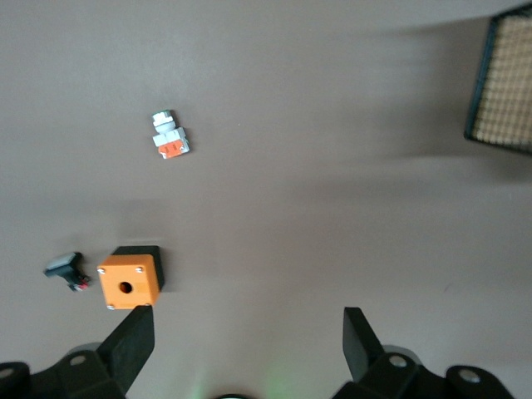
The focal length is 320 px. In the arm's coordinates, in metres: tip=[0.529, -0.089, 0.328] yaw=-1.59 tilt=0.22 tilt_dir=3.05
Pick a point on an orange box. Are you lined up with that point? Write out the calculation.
Orange box: pixel (131, 278)
Where the gripper would land: (265, 176)
Offset right in the image ≈ -0.199 m
Offset up in the image ≈ -0.139 m
Image right, in the arm's axes = (cos(yaw), sin(yaw)) = (cos(-1.59), sin(-1.59)) = (-0.019, -1.000)
Image up, in the arm's axes = (-sin(yaw), cos(yaw)) = (1.000, -0.019)
Move = offset right × image right + offset up × image up = -0.199 × (-0.019, -1.000) + (-0.139) × (1.000, -0.019) = (-0.135, 0.202) m
New position = tip + move = (0.529, -0.089) + (-0.135, 0.202) = (0.394, 0.113) m
Length of the move = √((-0.135)² + 0.202²) = 0.243 m
Lined up (within 0.02 m)? 0.243 ≥ 0.02, so no
